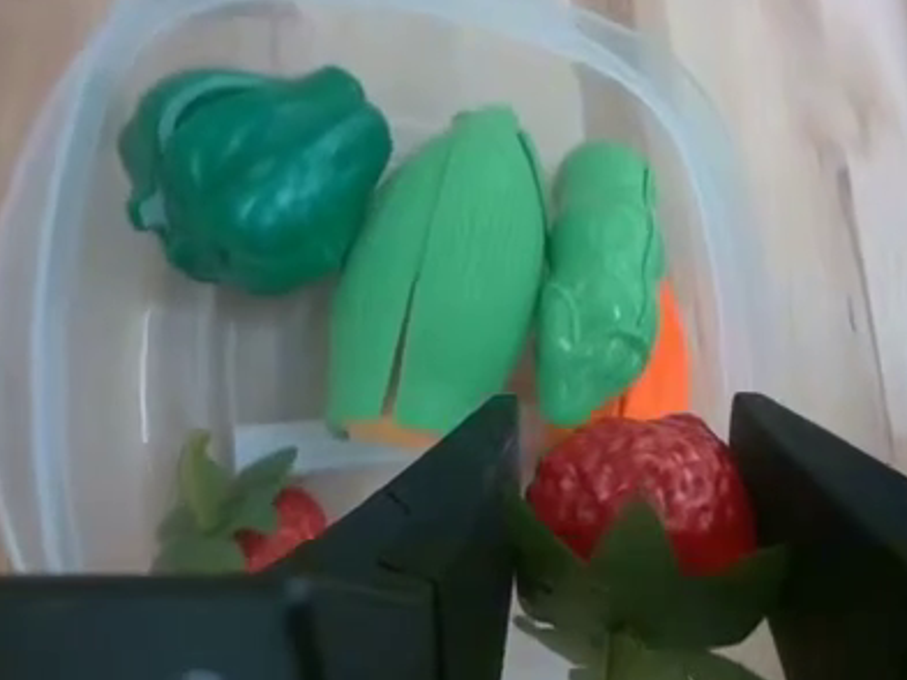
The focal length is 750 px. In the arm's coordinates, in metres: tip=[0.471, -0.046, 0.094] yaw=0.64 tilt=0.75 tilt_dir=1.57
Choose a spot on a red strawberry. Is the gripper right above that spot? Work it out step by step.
Red strawberry: at (640, 487)
Where the gripper would land: (630, 422)
Error right in the image ≈ -0.012 m
Error up in the image ≈ -0.008 m
Image right, in the arm's axes = (cos(yaw), sin(yaw)) = (cos(0.64), sin(0.64)) = (0.802, 0.597)
Image up, in the arm's axes = (-sin(yaw), cos(yaw)) = (-0.597, 0.802)
Move = error right × image right + error up × image up = -0.012 × (0.802, 0.597) + (-0.008) × (-0.597, 0.802) = (-0.005, -0.014) m
New position = tip + move = (0.471, -0.046) + (-0.005, -0.014) = (0.466, -0.060) m
Distance to move = √((-0.005)² + (-0.014)²) = 0.015 m
Lined up (within 0.02 m)? 0.015 < 0.02, so yes
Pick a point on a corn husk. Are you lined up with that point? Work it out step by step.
Corn husk: at (439, 270)
Where the gripper would land: (630, 422)
Error right in the image ≈ -0.010 m
Error up in the image ≈ 0.034 m
Image right, in the arm's axes = (cos(yaw), sin(yaw)) = (cos(0.64), sin(0.64)) = (0.802, 0.597)
Image up, in the arm's axes = (-sin(yaw), cos(yaw)) = (-0.597, 0.802)
Move = error right × image right + error up × image up = -0.010 × (0.802, 0.597) + 0.034 × (-0.597, 0.802) = (-0.028, 0.021) m
New position = tip + move = (0.471, -0.046) + (-0.028, 0.021) = (0.443, -0.025) m
Distance to move = √((-0.028)² + 0.021²) = 0.035 m
Lined up (within 0.02 m)? 0.035 ≥ 0.02, so no
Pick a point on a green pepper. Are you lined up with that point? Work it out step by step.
Green pepper: at (255, 169)
Where the gripper would land: (630, 422)
Error right in the image ≈ -0.048 m
Error up in the image ≈ 0.051 m
Image right, in the arm's axes = (cos(yaw), sin(yaw)) = (cos(0.64), sin(0.64)) = (0.802, 0.597)
Image up, in the arm's axes = (-sin(yaw), cos(yaw)) = (-0.597, 0.802)
Move = error right × image right + error up × image up = -0.048 × (0.802, 0.597) + 0.051 × (-0.597, 0.802) = (-0.069, 0.012) m
New position = tip + move = (0.471, -0.046) + (-0.069, 0.012) = (0.402, -0.034) m
Distance to move = √((-0.069)² + 0.012²) = 0.070 m
Lined up (within 0.02 m)? 0.070 ≥ 0.02, so no
